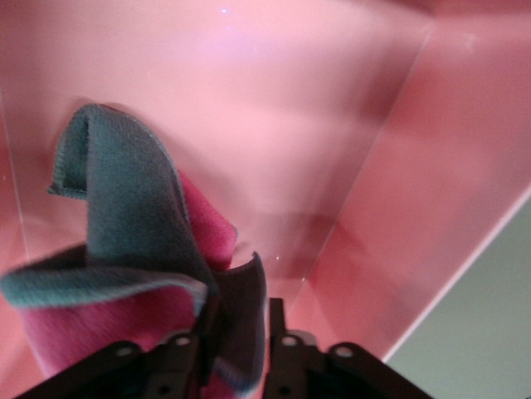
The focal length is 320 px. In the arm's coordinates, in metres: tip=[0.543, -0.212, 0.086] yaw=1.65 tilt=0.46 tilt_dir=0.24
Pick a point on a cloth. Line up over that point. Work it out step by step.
Cloth: pixel (137, 284)
Going straight down, the gripper lands at: (245, 301)
Offset right in the image ≈ -0.045 m
Offset up in the image ≈ 0.035 m
Image right, in the arm's axes = (cos(yaw), sin(yaw)) = (cos(1.65), sin(1.65)) = (-0.079, 0.997)
Image up, in the arm's axes = (-sin(yaw), cos(yaw)) = (-0.997, -0.079)
Move = offset right × image right + offset up × image up = -0.045 × (-0.079, 0.997) + 0.035 × (-0.997, -0.079) = (-0.031, -0.048) m
Target = tip + move = (0.543, -0.212) + (-0.031, -0.048) = (0.512, -0.260) m
Distance to move = √((-0.031)² + (-0.048)²) = 0.057 m
Lined up before moving (within 0.02 m)? 0.057 ≥ 0.02, so no
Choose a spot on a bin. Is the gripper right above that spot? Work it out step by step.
Bin: pixel (354, 132)
Going straight down, the gripper lands at: (245, 301)
Offset right in the image ≈ 0.073 m
Offset up in the image ≈ 0.065 m
Image right, in the arm's axes = (cos(yaw), sin(yaw)) = (cos(1.65), sin(1.65)) = (-0.079, 0.997)
Image up, in the arm's axes = (-sin(yaw), cos(yaw)) = (-0.997, -0.079)
Move = offset right × image right + offset up × image up = 0.073 × (-0.079, 0.997) + 0.065 × (-0.997, -0.079) = (-0.071, 0.068) m
Target = tip + move = (0.543, -0.212) + (-0.071, 0.068) = (0.472, -0.144) m
Distance to move = √((-0.071)² + 0.068²) = 0.098 m
Lined up (within 0.02 m)? 0.098 ≥ 0.02, so no
